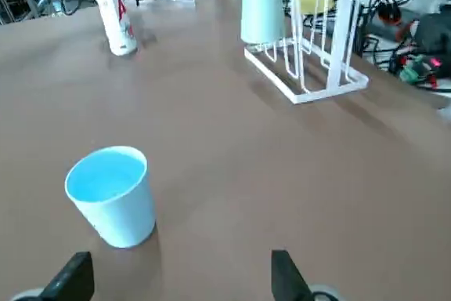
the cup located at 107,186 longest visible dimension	10 cm
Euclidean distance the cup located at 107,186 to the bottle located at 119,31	50 cm
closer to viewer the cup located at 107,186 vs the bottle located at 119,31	the cup
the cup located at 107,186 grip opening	7 cm
